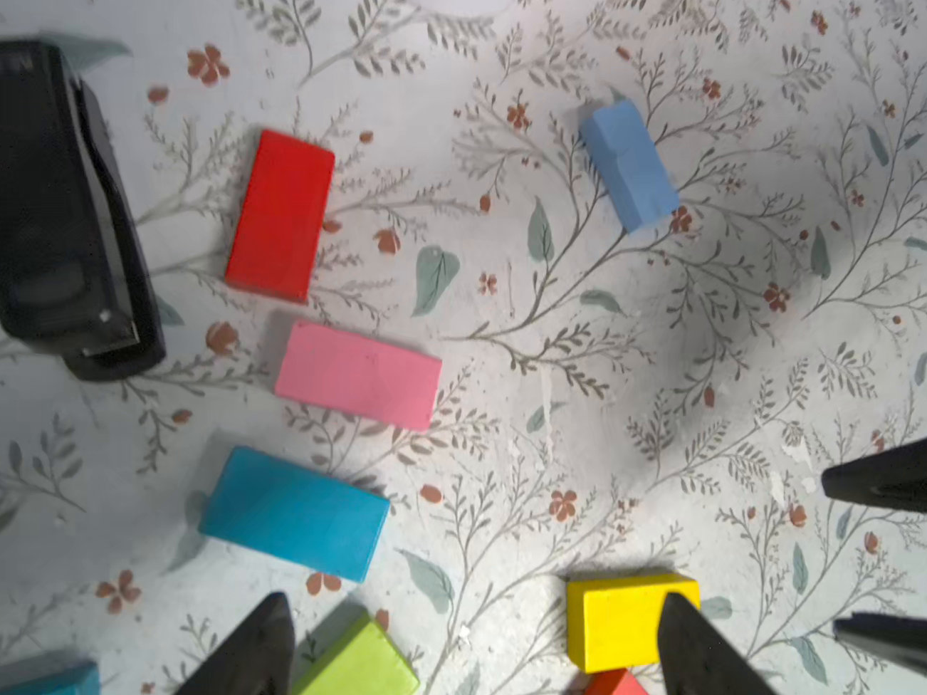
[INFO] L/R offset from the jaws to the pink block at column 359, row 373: 4 centimeters to the left.
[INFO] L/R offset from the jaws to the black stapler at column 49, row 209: 12 centimeters to the left.
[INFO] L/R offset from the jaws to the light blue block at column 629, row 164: 8 centimeters to the right.
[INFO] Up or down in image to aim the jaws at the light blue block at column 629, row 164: Up.
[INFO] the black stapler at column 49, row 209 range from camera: 14 centimeters.
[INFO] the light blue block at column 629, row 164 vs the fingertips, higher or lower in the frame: Higher.
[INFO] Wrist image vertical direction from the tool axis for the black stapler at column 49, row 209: Up.
